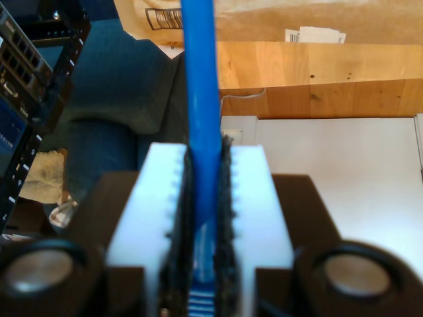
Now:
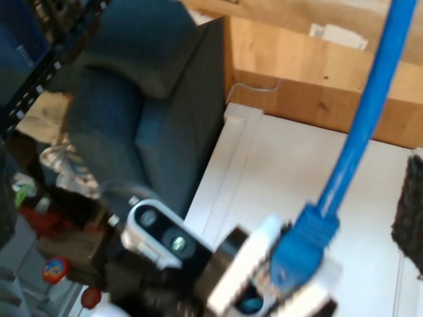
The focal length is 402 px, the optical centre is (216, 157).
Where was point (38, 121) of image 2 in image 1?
[39, 183]
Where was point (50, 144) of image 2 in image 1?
[56, 204]
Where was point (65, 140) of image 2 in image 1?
[69, 196]
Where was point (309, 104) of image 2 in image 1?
[300, 98]
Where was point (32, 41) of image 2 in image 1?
[6, 121]
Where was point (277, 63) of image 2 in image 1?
[259, 73]
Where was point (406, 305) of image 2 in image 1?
out of view
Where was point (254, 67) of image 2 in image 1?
[237, 82]
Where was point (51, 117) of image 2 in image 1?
[50, 177]
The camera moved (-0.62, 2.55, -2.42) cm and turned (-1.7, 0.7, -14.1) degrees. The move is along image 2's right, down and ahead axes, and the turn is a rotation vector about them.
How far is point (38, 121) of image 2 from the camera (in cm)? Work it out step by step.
Same point in image 1: (39, 183)
Lens distortion: small
Without the rotation = (39, 183) rotated by (1.7, -0.7, 14.1) degrees = (34, 127)
Disparity in y = 127 − 121 = 6 px, too small to triangulate
Depth ≈ 156.8 cm
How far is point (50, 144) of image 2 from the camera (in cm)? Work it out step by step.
Same point in image 1: (56, 204)
Lens distortion: small
Without the rotation = (56, 204) rotated by (1.7, -0.7, 14.1) degrees = (45, 151)
Disparity in y = 151 − 144 = 7 px, too small to triangulate
Depth ≈ 161.4 cm
